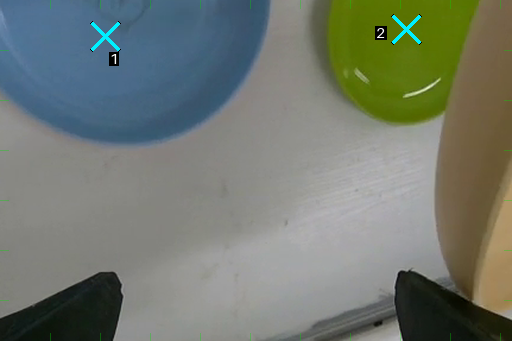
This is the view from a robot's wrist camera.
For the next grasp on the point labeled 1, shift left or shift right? left
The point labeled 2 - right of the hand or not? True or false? true
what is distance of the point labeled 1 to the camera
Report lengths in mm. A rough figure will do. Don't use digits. three hundred nineteen millimetres
